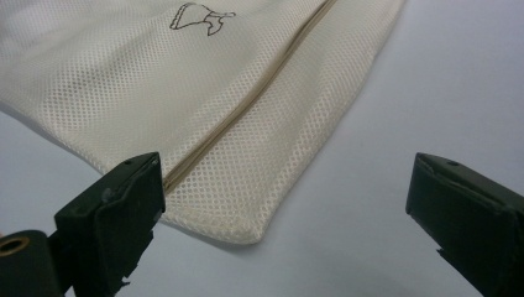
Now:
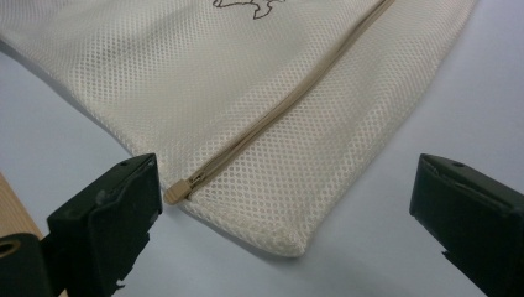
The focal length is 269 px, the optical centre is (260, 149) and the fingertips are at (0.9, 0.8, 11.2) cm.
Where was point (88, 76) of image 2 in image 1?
[56, 108]
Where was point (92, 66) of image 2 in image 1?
[59, 99]
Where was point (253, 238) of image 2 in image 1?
[214, 232]
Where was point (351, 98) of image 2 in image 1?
[298, 95]
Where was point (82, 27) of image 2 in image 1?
[47, 64]
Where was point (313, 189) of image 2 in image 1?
[266, 182]
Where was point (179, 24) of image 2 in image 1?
[140, 49]
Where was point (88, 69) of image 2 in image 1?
[56, 103]
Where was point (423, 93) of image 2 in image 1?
[362, 82]
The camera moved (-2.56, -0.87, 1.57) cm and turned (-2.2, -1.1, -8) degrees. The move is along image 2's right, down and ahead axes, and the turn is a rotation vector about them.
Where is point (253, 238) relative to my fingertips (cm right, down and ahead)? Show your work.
Same point in image 1: (214, 232)
Lens distortion: small
Corrected for the turn = (214, 232) rotated by (2.2, 1.1, 8) degrees = (210, 214)
Shift in x = 210 - 253 = -43 px
Pixels from centre = 210 - 260 = -50 px
Depth = (focal length * move right - pixels from centre * move ahead) / shift = (269 * (-2.56) - (-50) * 1.57) / (-43) = (-688.64 - (-78.5)) / (-43) = -610.14 / (-43) = 14.2 cm
Right of the camera = (x - centre x) * depth / focal length = (253 - 260) * 14.2 / 269 = -0.4 cm
Down from the camera = (y - centre y) * depth / focal length = (238 - 149) * 14.2 / 269 = 4.7 cm
Offset = (right, down, depth) - fingertips = (-0.4, 4.7, 14.2) - (0.9, 0.8, 11.2) = (-1.3, 3.9, 3.0) cm
Is that point where the fingertips would close? no
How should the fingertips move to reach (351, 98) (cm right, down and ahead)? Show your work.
Same point in image 1: (298, 95)
Lens distortion: small
Corrected for the turn = (298, 95) rotated by (2.2, 1.1, 8) degrees = (312, 90)
Shift in x = 312 - 351 = -39 px
Pixels from centre = 312 - 260 = 52 px
Depth = (focal length * move right - pixels from centre * move ahead) / shift = (269 * (-2.56) - 52 * 1.57) / (-39) = (-688.64 - 81.64) / (-39) = -770.28 / (-39) = 19.8 cm
Right of the camera = (x - centre x) * depth / focal length = (351 - 260) * 19.8 / 269 = 6.7 cm
Down from the camera = (y - centre y) * depth / focal length = (98 - 149) * 19.8 / 269 = -3.8 cm
Offset = (right, down, depth) - fingertips = (6.7, -3.8, 19.8) - (0.9, 0.8, 11.2) = (5.8, -4.6, 8.6) cm
Is that point where the fingertips would close? no
